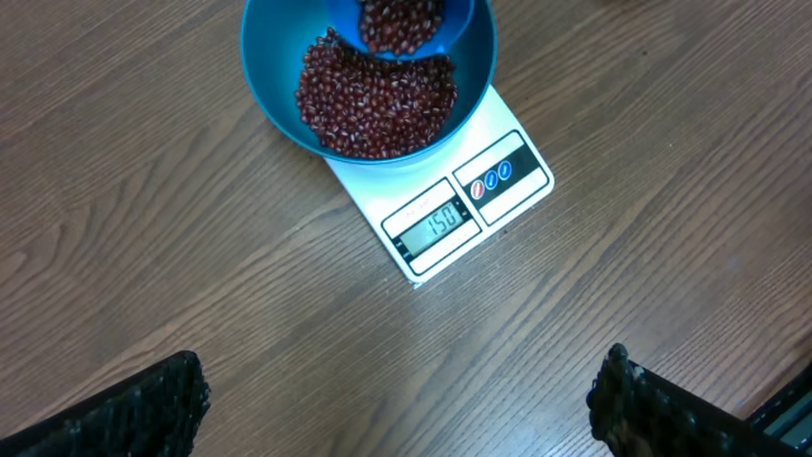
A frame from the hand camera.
In the left-right direction, the blue scoop at [345, 24] is displaced from the claw by 1.8 inches left.
In the left-right direction, the white scale at [438, 201] is displaced from the claw by 1.0 inches right.
In the left-right direction, the blue bowl at [283, 23] is displaced from the claw by 3.6 inches left.
In the gripper's forward direction, the gap from the tips to the white scale at [438, 201] measures 9.8 inches.
In the gripper's forward direction, the gap from the tips to the blue scoop at [345, 24] measures 10.8 inches.
